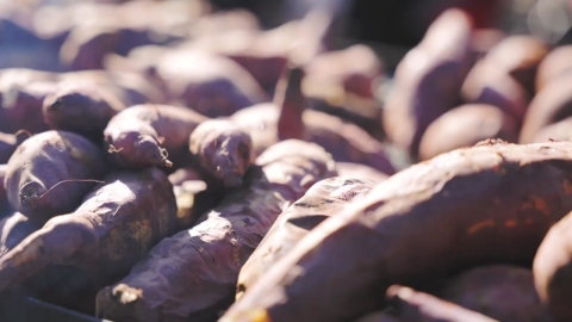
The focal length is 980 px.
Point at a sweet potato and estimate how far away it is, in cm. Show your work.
Position in the image: (309, 127)
Endpoints: (244, 109), (393, 168)
Span in pixels = √((393 - 244)² + (168 - 109)²) = 160 px
Real span ≈ 14.5 cm
Distance = focal length × real span / span in pixels = 980 × 14.5 / 160 = 88.8 cm
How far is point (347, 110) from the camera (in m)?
0.999
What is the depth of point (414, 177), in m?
0.586
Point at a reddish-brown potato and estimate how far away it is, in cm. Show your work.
Position in the image: (428, 80)
Endpoints: (396, 143), (464, 12)
Span in pixels = √((464 - 396)² + (143 - 12)²) = 148 px
Real span ≈ 15.6 cm
Distance = focal length × real span / span in pixels = 980 × 15.6 / 148 = 103.3 cm
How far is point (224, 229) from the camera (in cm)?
65.3
